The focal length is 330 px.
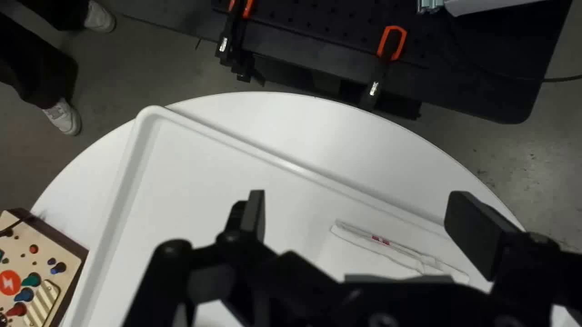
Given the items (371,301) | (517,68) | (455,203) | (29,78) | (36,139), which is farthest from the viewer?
(36,139)

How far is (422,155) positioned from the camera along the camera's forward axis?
0.448 metres

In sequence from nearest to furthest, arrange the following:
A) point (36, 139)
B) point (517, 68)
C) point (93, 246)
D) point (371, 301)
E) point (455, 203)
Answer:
point (371, 301)
point (455, 203)
point (517, 68)
point (93, 246)
point (36, 139)

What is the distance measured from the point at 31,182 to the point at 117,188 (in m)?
1.201

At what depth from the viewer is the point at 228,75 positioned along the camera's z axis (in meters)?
1.245

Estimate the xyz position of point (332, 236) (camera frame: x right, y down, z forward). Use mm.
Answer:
(56, 99, 449)

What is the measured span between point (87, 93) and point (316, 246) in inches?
49.33

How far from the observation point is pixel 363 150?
45.8cm

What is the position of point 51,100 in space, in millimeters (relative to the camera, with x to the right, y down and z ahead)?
(-873, -231, 1218)

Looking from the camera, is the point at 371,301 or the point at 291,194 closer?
the point at 371,301

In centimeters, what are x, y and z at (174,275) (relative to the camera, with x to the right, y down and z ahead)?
(-3.3, 3.2, 9.4)

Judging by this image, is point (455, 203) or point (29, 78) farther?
point (29, 78)

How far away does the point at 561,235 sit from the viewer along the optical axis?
1149mm

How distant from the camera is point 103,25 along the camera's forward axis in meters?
1.253

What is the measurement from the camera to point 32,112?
134.8 cm

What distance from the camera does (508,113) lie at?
43.1 cm

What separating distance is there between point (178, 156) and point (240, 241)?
41.4 cm

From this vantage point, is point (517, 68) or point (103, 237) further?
point (103, 237)

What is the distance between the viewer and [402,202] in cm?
45.4

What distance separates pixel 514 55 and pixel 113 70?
1.328 m

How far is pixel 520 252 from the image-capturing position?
0.352 feet

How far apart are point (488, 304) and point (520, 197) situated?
1.328 meters

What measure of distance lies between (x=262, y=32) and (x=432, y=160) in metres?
0.294
